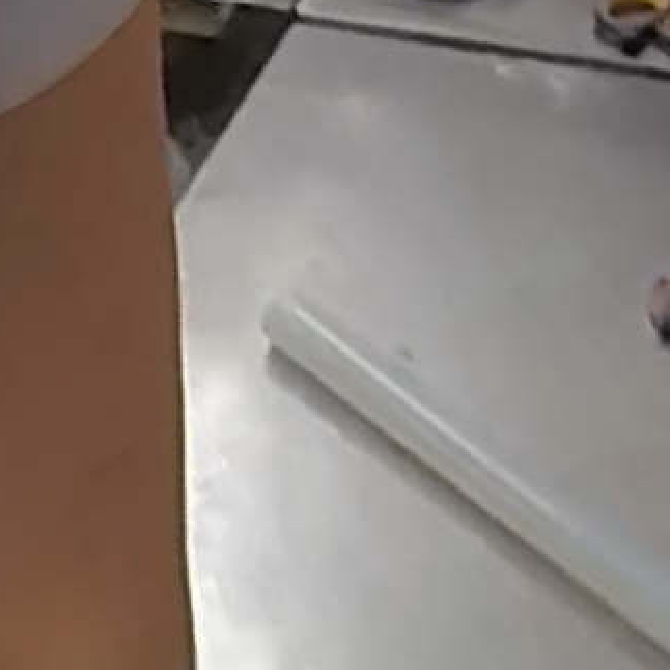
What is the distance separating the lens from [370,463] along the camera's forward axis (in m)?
0.701

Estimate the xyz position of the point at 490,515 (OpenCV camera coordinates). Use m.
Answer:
(0.064, 0.074, 0.677)

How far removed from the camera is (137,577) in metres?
0.361

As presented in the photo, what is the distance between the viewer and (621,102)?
35.04 inches

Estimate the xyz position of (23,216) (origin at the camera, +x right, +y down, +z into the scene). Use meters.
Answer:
(-0.064, -0.024, 0.332)

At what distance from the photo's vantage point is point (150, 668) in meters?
0.361

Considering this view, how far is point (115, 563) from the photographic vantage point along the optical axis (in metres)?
0.355

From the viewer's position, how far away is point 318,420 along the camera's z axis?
0.709 m

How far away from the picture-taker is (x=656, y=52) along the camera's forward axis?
0.921 metres

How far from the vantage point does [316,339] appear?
2.406ft

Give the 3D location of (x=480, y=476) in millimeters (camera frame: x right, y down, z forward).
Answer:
(61, 58, 684)

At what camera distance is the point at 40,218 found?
13.00 inches
